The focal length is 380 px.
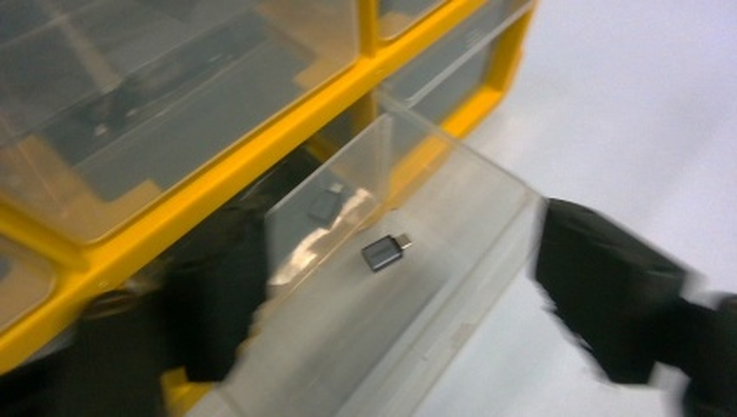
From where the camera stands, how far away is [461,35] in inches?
7.04

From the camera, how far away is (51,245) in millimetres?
97

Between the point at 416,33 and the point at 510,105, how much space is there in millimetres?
164

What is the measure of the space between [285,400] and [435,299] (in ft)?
0.32

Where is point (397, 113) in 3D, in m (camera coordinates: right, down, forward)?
(0.012, -0.040, 0.160)

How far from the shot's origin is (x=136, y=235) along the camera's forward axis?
0.374 feet

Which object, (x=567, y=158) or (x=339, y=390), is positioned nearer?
(x=339, y=390)

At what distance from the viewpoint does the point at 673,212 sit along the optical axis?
24.5 centimetres

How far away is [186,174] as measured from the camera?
118 mm

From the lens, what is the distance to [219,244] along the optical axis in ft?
0.24

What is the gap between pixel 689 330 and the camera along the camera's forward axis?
0.202 ft

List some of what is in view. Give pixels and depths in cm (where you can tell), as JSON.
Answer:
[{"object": "pulled-out clear drawer", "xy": [452, 287]}, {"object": "small grey adapter", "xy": [386, 252], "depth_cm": 20.3}]

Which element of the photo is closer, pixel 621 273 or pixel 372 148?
pixel 621 273

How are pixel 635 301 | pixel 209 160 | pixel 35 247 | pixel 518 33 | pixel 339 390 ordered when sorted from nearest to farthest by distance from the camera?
pixel 635 301, pixel 35 247, pixel 209 160, pixel 339 390, pixel 518 33

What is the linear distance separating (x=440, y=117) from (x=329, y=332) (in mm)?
148

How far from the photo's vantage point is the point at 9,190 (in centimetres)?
8.6

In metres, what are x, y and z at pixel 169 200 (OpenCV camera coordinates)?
(-0.063, -0.003, 0.119)

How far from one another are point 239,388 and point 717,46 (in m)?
0.45
